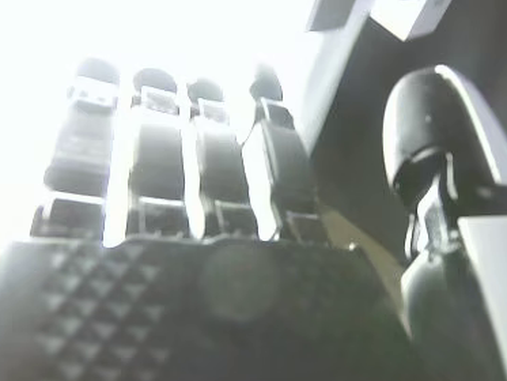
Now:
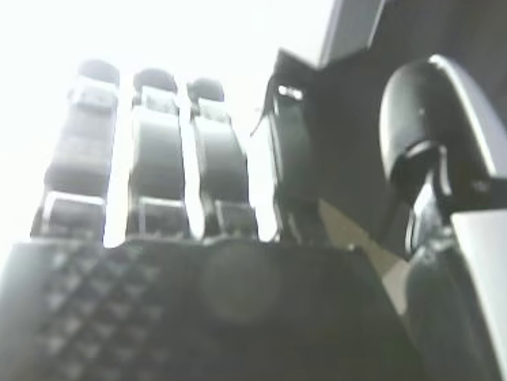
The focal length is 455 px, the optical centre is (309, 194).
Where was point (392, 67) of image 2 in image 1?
hidden
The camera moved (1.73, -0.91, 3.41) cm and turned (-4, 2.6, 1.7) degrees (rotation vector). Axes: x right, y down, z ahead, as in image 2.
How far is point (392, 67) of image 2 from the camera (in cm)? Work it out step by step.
Same point in image 1: hidden, so can't triangulate
Depth ≈ 124.1 cm
